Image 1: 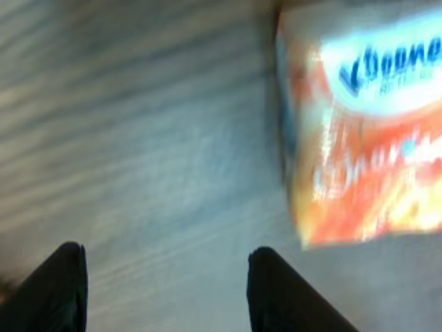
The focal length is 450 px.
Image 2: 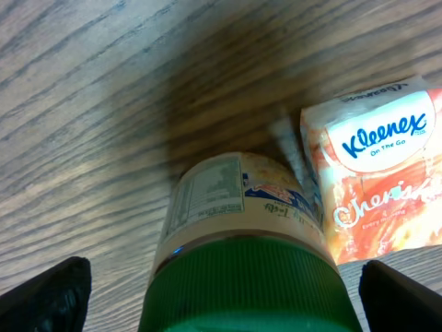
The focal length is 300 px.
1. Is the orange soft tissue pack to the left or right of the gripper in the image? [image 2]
Right
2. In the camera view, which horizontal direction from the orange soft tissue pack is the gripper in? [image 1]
Left
